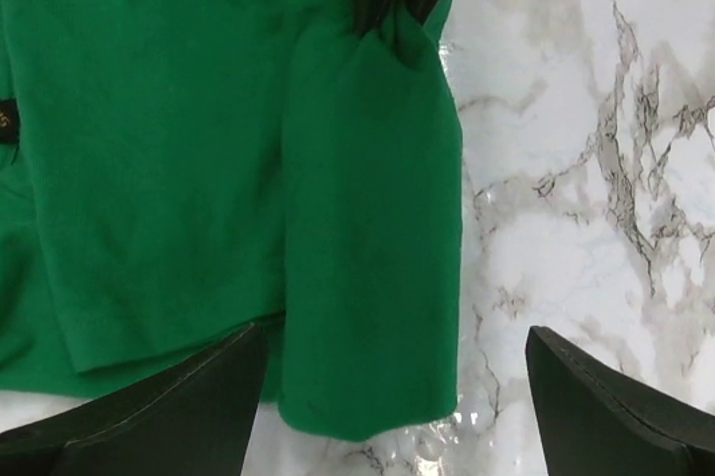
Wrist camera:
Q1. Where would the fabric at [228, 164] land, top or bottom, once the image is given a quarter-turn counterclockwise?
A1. bottom

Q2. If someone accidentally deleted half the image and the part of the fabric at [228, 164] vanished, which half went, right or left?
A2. left

